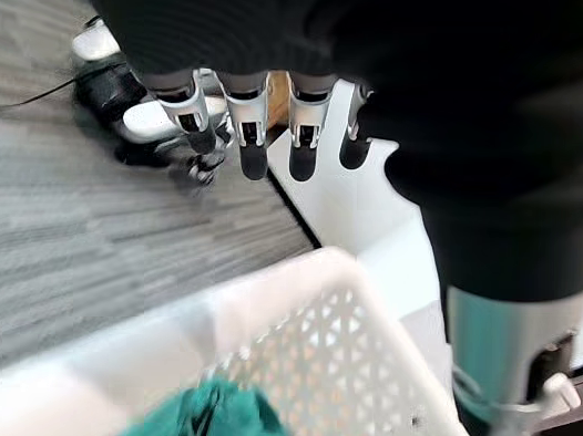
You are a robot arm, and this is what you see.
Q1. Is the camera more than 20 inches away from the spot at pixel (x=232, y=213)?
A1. Yes

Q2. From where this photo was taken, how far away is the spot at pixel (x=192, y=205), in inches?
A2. 40.2

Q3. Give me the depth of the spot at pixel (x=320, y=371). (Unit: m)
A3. 0.221

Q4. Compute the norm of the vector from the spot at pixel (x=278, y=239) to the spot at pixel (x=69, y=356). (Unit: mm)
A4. 1192

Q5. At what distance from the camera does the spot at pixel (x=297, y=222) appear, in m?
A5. 1.507

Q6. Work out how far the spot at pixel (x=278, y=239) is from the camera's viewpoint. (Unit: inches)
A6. 50.9

